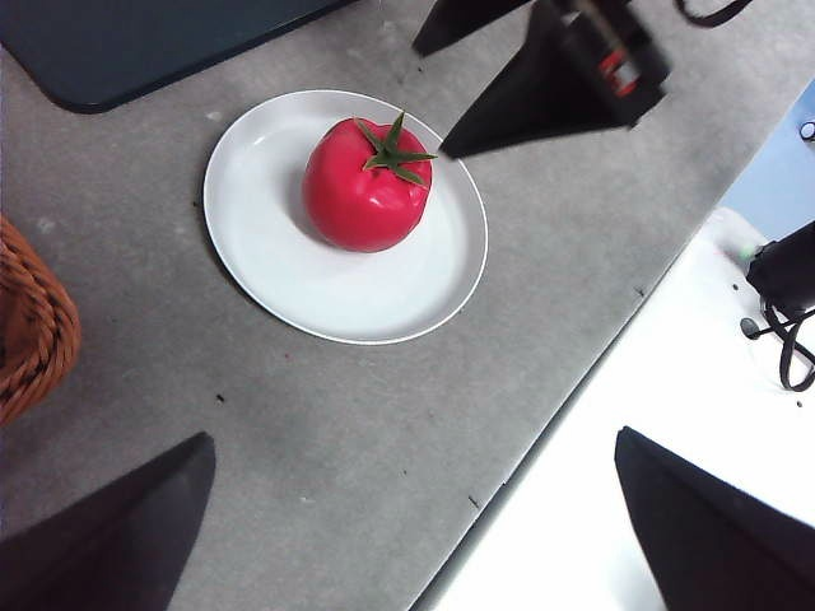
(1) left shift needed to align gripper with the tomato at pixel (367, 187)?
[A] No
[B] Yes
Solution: B
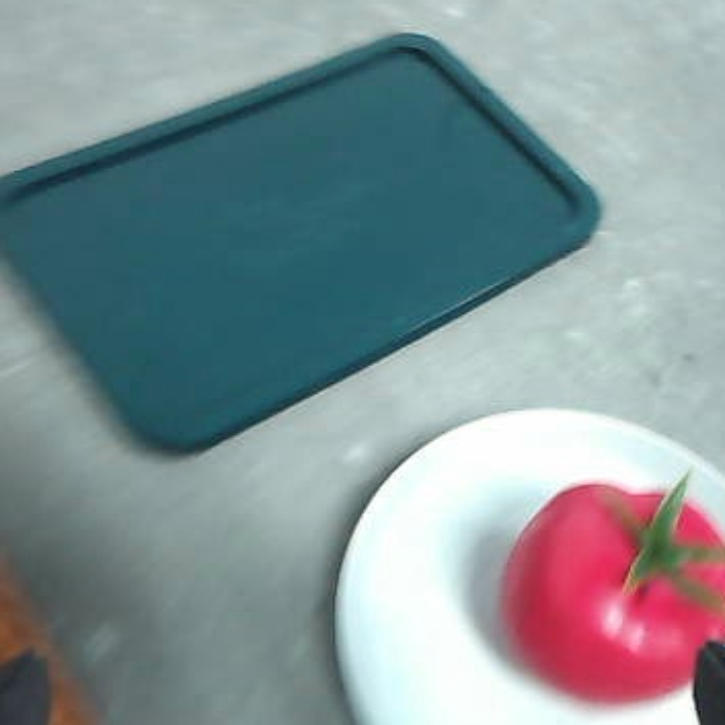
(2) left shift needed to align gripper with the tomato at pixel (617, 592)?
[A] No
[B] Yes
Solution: A
